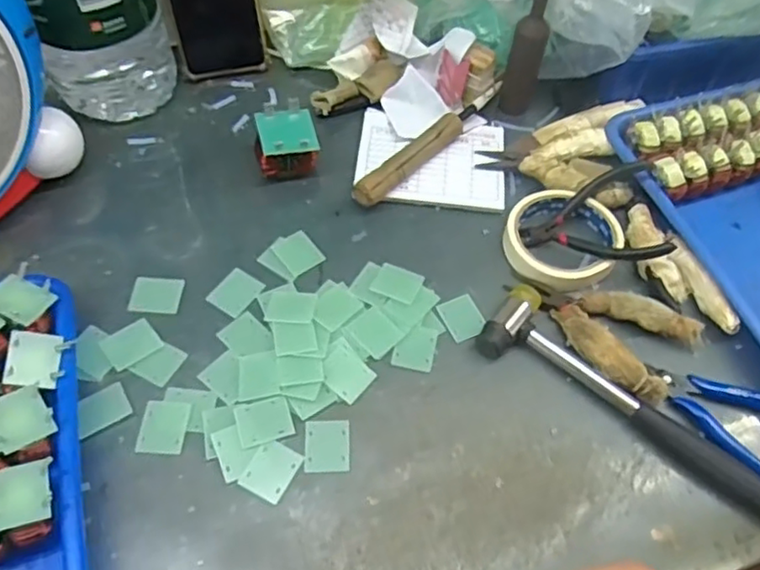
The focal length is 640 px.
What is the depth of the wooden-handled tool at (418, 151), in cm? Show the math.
Edge pixels: (356, 202), (502, 81)
Real size across the view ≈ 16.8 cm
Apparent size = √((502 − 356)² + (202 − 81)²) = 190 px
Distance = focal length × real size / apparent size = 640 × 16.8 / 190 = 56.6 cm
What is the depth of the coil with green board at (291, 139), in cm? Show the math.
Edge pixels: (289, 98), (289, 179)
Real size across the view ≈ 6.9 cm
Apparent size = 179 − 98 = 81 px
Distance = focal length × real size / apparent size = 640 × 6.9 / 81 = 54.5 cm
